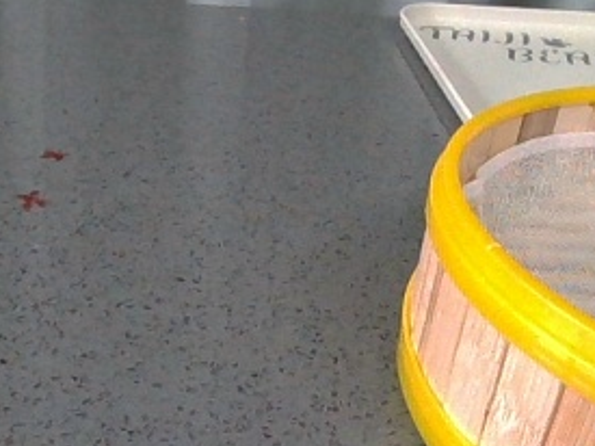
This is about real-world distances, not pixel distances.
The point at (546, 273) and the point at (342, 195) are 5.0 inches apart.
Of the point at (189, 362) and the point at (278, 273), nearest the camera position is the point at (189, 362).
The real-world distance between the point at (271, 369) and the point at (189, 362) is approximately 1.1 inches.
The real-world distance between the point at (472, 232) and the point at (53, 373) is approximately 5.3 inches.
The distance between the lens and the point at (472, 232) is 9.3 inches.
